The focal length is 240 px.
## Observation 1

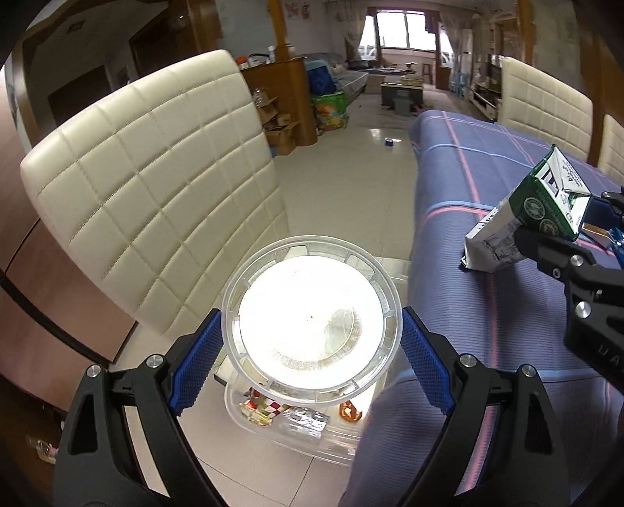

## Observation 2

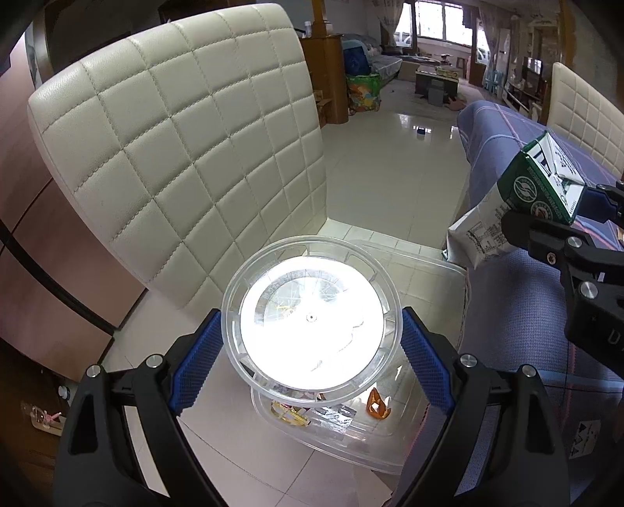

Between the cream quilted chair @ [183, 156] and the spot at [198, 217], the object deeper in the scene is the spot at [198, 217].
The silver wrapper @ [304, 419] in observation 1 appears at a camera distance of 12.8 inches.
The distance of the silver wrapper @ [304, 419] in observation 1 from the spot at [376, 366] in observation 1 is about 12.6 inches.
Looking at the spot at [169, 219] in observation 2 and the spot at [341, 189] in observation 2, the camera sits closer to the spot at [169, 219] in observation 2.
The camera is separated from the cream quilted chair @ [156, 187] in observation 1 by 10.3 inches.
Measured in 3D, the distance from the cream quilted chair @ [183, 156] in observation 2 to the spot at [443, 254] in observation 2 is 20.9 inches.
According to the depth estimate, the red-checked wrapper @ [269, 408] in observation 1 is 11.0 inches from the camera.
